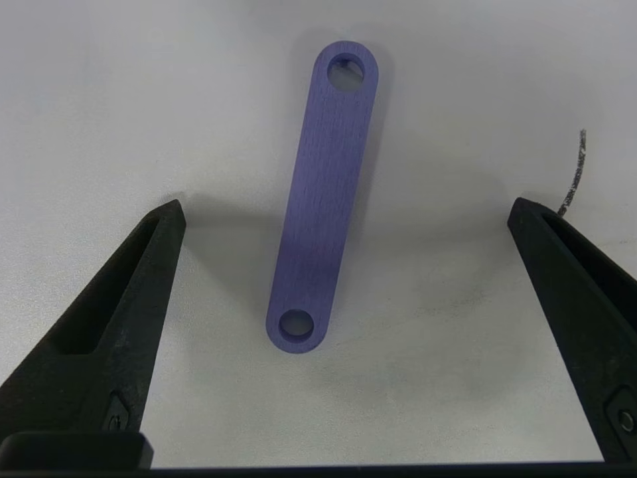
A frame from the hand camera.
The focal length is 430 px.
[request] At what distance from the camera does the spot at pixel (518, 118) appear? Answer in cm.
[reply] Around 12.5 cm.
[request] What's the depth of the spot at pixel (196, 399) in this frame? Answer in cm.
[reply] About 13.5 cm.
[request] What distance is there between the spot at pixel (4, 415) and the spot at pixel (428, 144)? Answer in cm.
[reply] They're about 11.5 cm apart.
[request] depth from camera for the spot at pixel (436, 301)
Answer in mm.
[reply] Looks like 131 mm.
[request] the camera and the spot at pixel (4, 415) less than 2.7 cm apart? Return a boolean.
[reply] false
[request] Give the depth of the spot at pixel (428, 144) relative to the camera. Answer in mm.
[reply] Approximately 126 mm.
